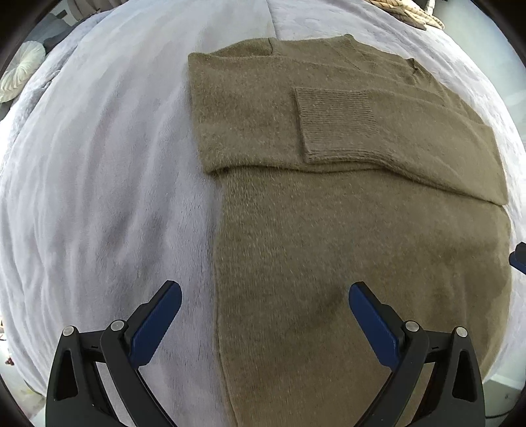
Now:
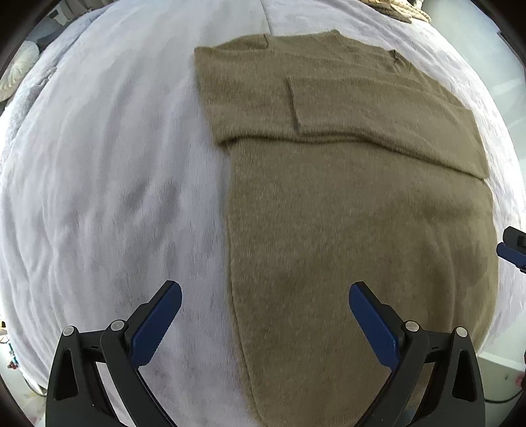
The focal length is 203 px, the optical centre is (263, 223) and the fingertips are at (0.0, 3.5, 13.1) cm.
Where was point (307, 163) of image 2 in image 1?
[313, 199]
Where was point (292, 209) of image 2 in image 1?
[292, 259]
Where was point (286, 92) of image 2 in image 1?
[292, 107]
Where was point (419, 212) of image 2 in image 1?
[438, 256]
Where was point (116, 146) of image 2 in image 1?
[99, 172]
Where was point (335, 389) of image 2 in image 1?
out of view
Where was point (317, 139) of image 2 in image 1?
[327, 167]
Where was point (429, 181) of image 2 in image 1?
[451, 218]
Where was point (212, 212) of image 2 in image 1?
[200, 256]
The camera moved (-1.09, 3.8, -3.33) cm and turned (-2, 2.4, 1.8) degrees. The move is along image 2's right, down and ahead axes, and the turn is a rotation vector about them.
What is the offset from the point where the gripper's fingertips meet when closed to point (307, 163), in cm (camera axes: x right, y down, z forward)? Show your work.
In image 1: (313, 199)
Lens distortion: too large to triangulate
Depth ≈ 21.2 cm
Right of the camera ≈ 4.7 cm
Down from the camera ≈ -6.7 cm
Offset = (right, down, depth) − fingertips = (4.7, -6.7, 21.2) − (0.0, 3.5, 13.1) = (4.7, -10.2, 8.1) cm
Would the fingertips close on that exact spot? no
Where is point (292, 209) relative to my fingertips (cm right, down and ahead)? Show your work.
In image 1: (292, 259)
Lens distortion: small
With the camera's turn undone = (292, 259) rotated by (2, -2.4, -1.8) degrees = (284, 251)
Shift in y = 251 − 209 = 42 px
Pixels from centre = 251 − 223 = 28 px
Depth = (focal length × move down − pixels from centre × move ahead) / shift = (203 × 3.8 − 28 × (-3.33)) / 42 = (771.4 − (-93.24)) / 42 = 864.64 / 42 = 20.6 cm
Right of the camera = (x − centre x) × depth / focal length = (292 − 263) × 20.6 / 203 = 2.9 cm
Down from the camera = (y − centre y) × depth / focal length = (209 − 223) × 20.6 / 203 = -1.4 cm
Offset = (right, down, depth) − fingertips = (2.9, -1.4, 20.6) − (0.0, 3.5, 13.1) = (2.9, -4.9, 7.5) cm
Would the fingertips close on that exact spot? no
